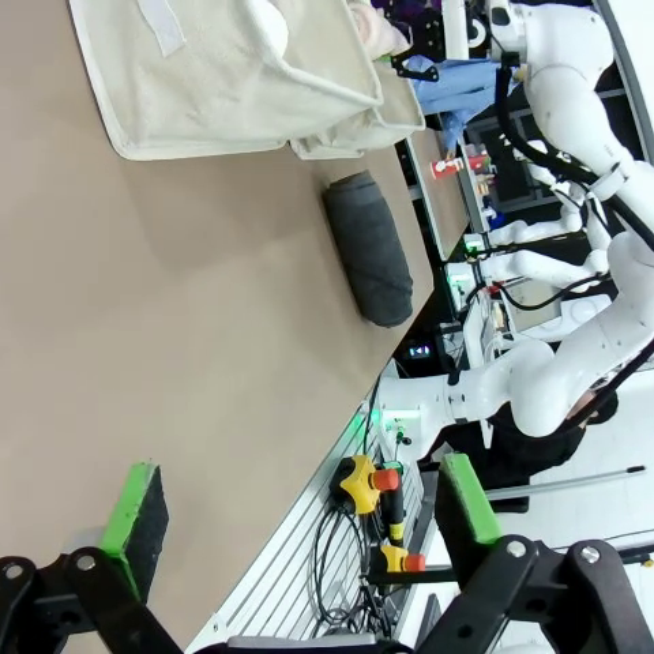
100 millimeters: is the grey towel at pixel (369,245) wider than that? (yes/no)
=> No.
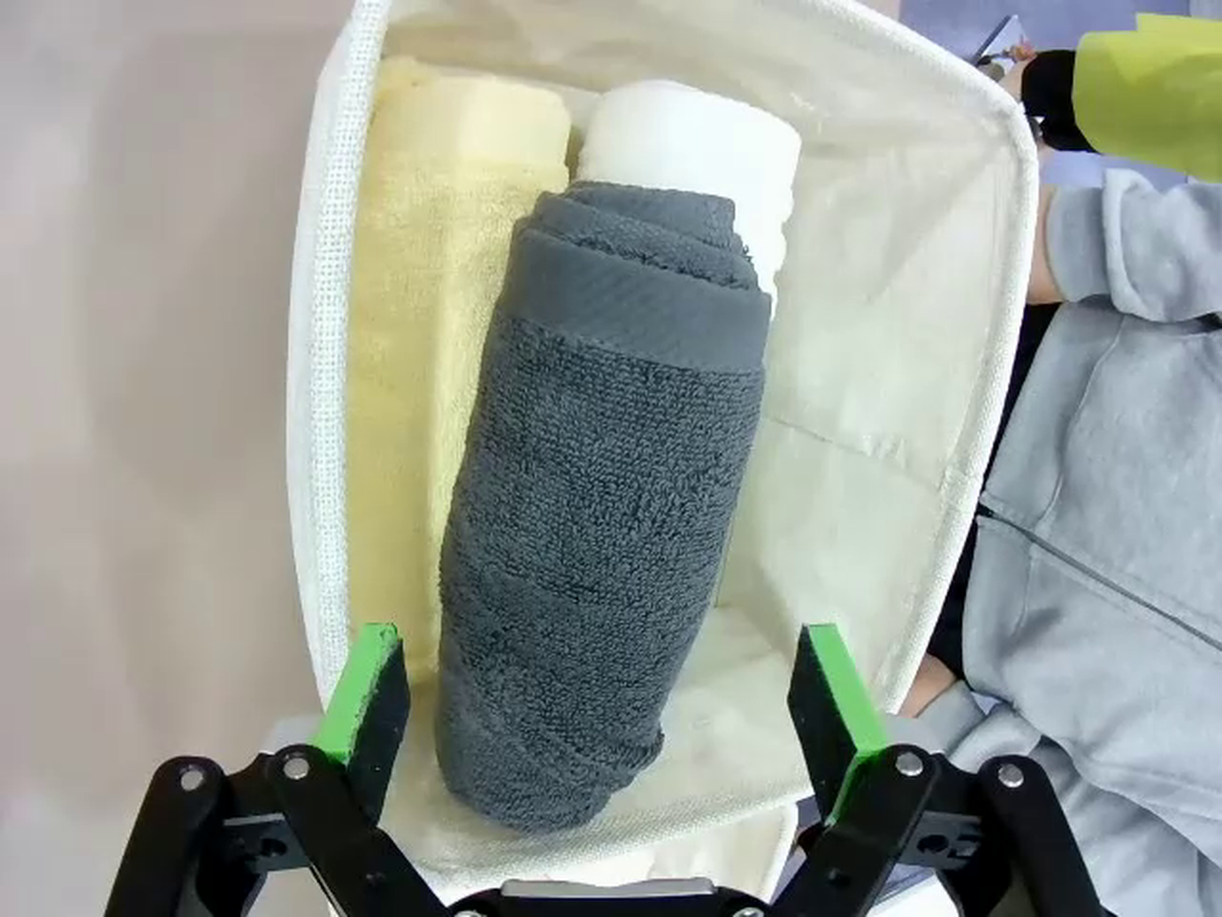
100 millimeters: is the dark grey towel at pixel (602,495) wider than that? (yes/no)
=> No.
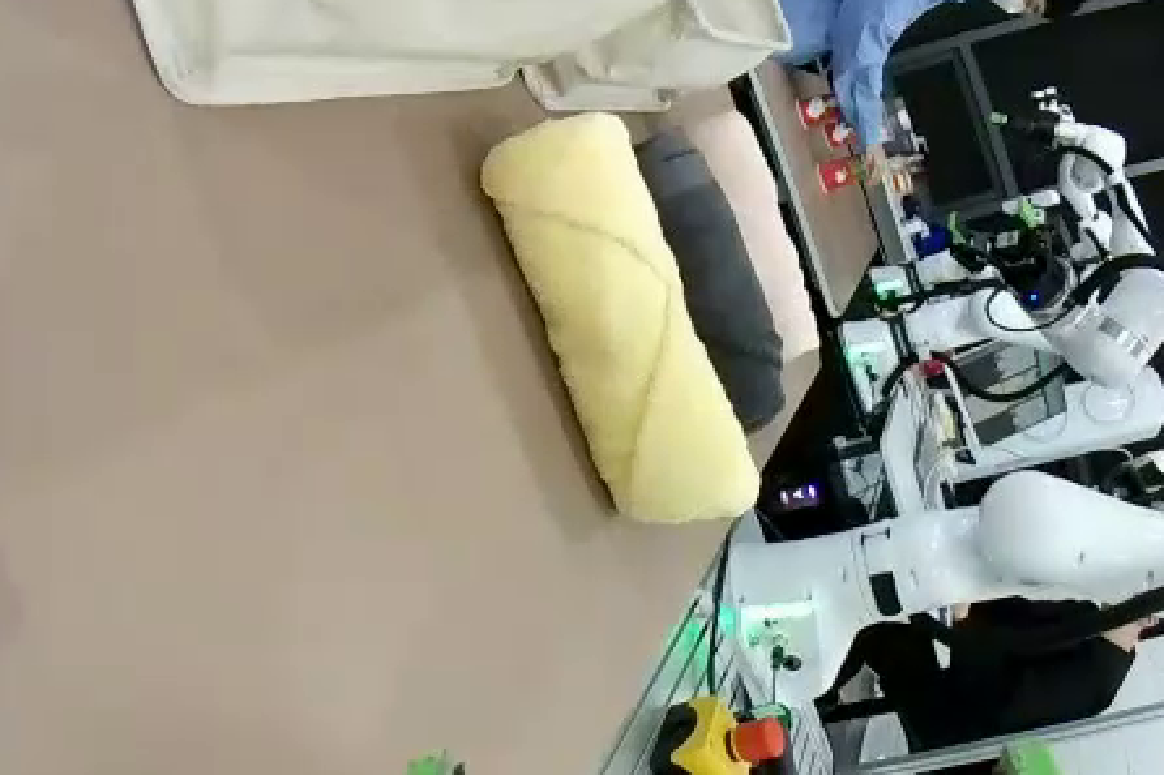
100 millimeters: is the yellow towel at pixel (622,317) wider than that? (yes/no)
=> No.
